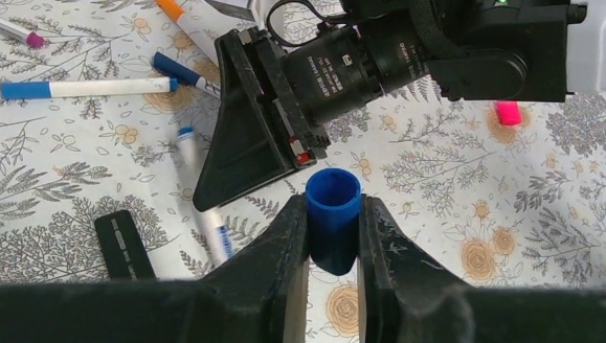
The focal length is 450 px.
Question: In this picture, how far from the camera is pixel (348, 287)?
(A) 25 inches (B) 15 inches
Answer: B

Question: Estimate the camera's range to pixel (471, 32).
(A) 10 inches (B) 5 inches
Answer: A

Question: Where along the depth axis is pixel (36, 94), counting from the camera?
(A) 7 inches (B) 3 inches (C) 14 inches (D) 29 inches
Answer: C

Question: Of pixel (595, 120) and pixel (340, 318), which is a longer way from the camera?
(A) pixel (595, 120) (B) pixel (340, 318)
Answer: A

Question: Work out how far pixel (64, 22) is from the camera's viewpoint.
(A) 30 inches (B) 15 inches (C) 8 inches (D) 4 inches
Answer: B

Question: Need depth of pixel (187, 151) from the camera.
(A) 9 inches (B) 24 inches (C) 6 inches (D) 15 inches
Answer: D

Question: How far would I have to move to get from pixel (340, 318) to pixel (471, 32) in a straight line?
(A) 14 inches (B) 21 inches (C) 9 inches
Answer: C

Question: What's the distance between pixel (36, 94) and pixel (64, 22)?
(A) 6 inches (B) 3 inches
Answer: B

